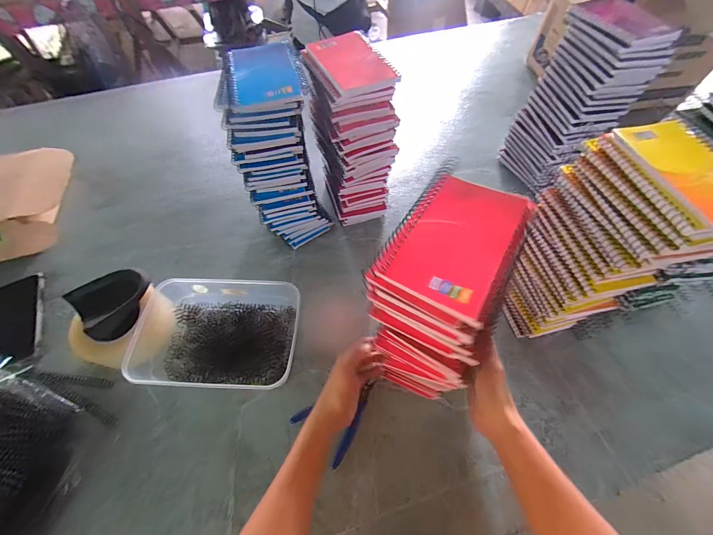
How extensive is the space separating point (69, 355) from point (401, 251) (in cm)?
59.6

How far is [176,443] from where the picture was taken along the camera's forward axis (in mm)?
429

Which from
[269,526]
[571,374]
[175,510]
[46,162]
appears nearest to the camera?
[269,526]

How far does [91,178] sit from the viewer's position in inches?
29.76

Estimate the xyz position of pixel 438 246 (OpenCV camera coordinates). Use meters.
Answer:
(0.067, -0.017, 0.248)

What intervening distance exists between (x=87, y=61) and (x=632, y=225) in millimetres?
1953

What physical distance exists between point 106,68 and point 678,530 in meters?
2.869

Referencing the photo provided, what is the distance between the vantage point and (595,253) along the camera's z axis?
33.5 cm

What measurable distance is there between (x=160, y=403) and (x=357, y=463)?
1.003 ft

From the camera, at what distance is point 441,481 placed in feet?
1.294

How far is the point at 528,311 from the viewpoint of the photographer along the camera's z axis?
46.0 centimetres

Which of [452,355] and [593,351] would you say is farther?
[593,351]

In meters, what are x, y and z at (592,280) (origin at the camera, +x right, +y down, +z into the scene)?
(0.266, 0.014, 0.340)

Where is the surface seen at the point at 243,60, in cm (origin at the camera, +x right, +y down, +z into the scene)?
(-15.3, -28.0, 40.8)

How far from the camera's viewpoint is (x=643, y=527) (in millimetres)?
1041

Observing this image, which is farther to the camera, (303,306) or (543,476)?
(303,306)

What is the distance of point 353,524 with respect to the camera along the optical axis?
37.7 centimetres

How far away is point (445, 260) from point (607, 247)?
0.686ft

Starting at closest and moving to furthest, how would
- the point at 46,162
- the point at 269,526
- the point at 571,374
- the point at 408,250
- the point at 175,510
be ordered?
the point at 408,250 → the point at 269,526 → the point at 175,510 → the point at 571,374 → the point at 46,162

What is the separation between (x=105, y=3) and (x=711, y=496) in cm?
348.5

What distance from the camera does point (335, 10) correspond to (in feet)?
4.561

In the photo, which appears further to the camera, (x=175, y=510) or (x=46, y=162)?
(x=46, y=162)

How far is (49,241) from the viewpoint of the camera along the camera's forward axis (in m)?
0.655
